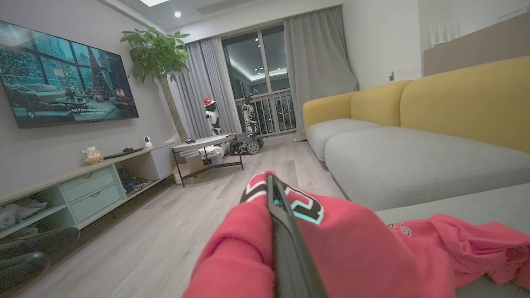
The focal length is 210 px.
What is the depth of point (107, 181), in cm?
165.2
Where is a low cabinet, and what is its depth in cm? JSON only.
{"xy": [83, 182], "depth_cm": 148.1}
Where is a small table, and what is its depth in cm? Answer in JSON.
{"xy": [206, 143], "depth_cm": 223.1}
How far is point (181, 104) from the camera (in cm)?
362.7
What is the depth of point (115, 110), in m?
2.19
